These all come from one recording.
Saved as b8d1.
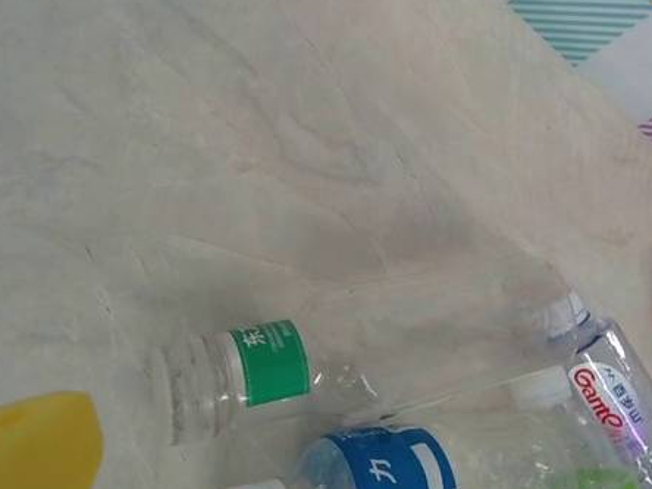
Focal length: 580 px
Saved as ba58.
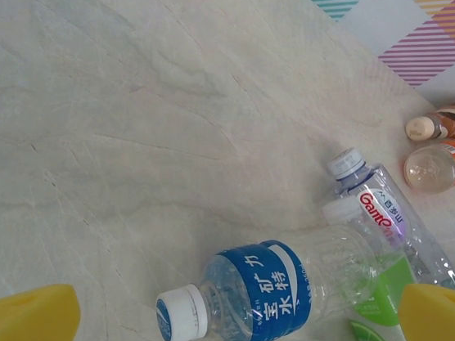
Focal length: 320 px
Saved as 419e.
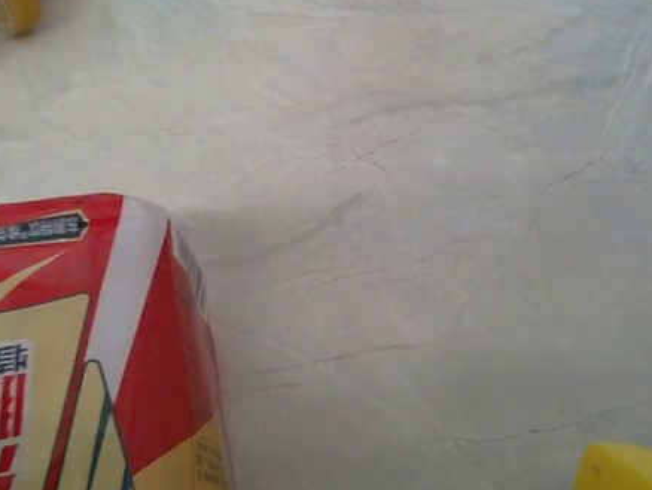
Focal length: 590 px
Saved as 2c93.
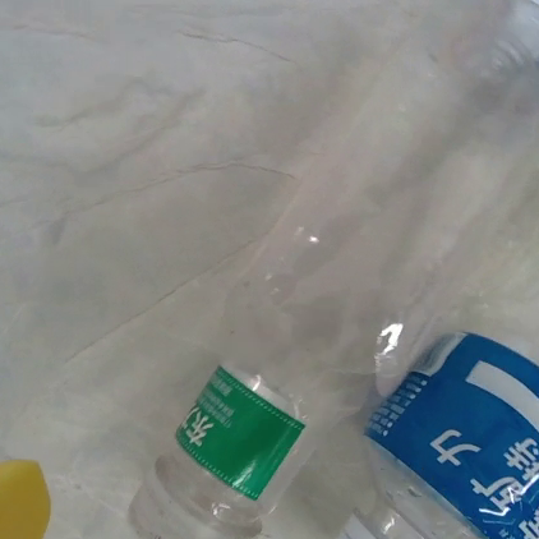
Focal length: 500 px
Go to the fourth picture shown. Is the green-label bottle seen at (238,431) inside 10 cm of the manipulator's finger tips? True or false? true
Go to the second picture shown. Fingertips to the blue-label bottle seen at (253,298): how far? 9.6 cm
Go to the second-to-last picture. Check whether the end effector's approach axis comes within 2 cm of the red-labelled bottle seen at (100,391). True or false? false
